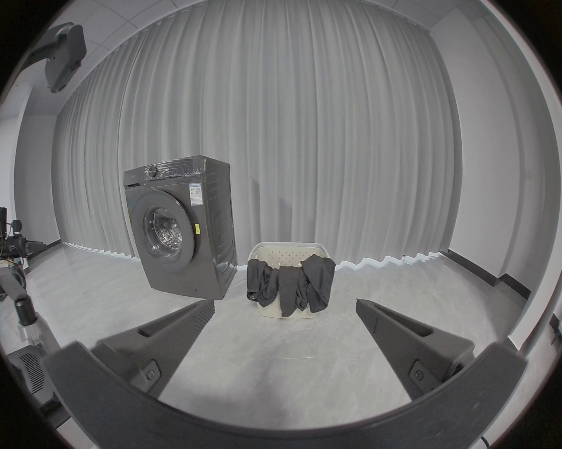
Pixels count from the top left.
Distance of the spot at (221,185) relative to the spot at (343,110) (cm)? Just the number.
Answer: 100.5
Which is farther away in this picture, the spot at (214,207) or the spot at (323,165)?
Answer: spot at (323,165)
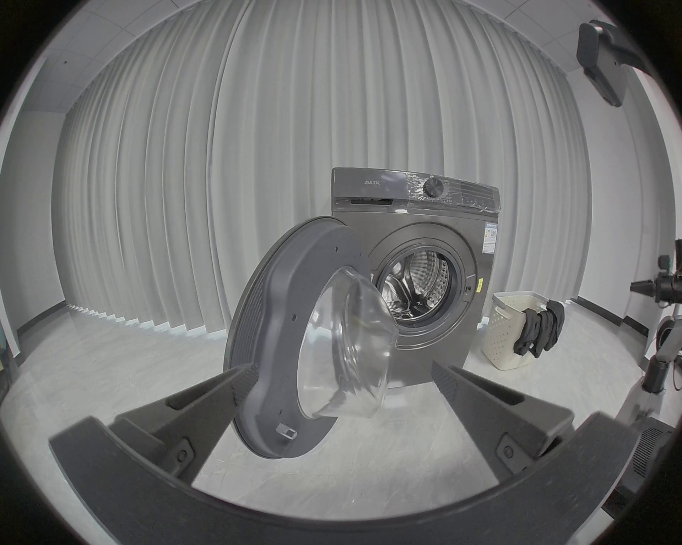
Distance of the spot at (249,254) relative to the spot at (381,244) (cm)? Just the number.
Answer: 72.6
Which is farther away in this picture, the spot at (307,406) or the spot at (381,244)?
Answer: spot at (381,244)
